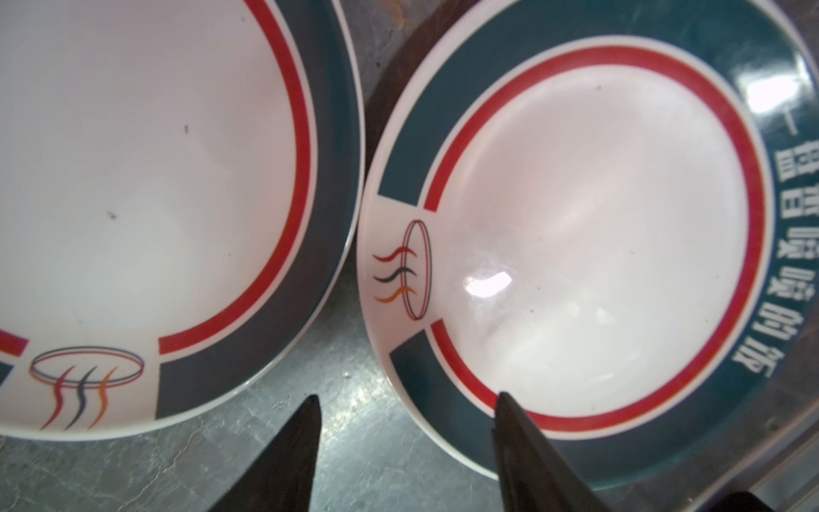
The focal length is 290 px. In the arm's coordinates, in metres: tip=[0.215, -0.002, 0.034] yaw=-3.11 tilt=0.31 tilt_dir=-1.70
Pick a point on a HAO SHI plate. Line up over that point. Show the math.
HAO SHI plate: at (590, 226)
Where the gripper would land: (399, 392)
Error right in the picture ~ 0.080 m
Error up in the picture ~ 0.055 m
Picture right, in the arm's axes = (cos(yaw), sin(yaw)) = (cos(-3.11), sin(-3.11)) = (-1.000, -0.032)
Picture up, in the arm's axes = (-sin(yaw), cos(yaw)) = (0.032, -1.000)
Move = error right * picture right + error up * picture up = 0.080 * (-1.000, -0.032) + 0.055 * (0.032, -1.000) = (-0.078, -0.058) m
New position = tip + move = (0.215, -0.002) + (-0.078, -0.058) = (0.137, -0.060) m
Distance to move = sqrt((-0.078)**2 + (-0.058)**2) = 0.097 m
Already lined up (within 0.02 m)? 0.097 >= 0.02, so no
